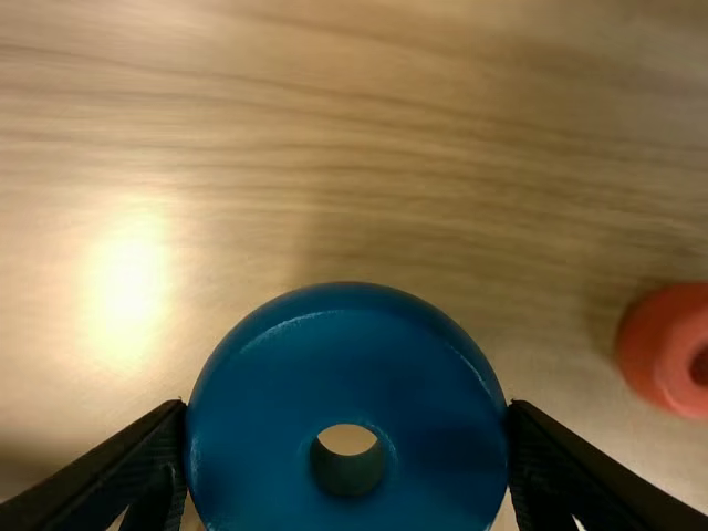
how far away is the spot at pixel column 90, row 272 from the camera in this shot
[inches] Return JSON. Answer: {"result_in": 5.2}
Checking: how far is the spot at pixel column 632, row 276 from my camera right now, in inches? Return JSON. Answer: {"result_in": 5.5}
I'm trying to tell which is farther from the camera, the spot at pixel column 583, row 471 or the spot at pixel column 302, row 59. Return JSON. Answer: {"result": "spot at pixel column 302, row 59"}
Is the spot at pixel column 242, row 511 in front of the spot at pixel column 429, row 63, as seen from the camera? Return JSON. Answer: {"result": true}
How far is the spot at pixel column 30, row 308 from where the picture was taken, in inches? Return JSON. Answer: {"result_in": 5.3}
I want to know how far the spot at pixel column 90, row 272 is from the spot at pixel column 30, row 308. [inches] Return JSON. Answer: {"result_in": 0.9}
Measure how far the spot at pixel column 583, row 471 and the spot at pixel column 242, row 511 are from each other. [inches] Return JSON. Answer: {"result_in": 2.3}
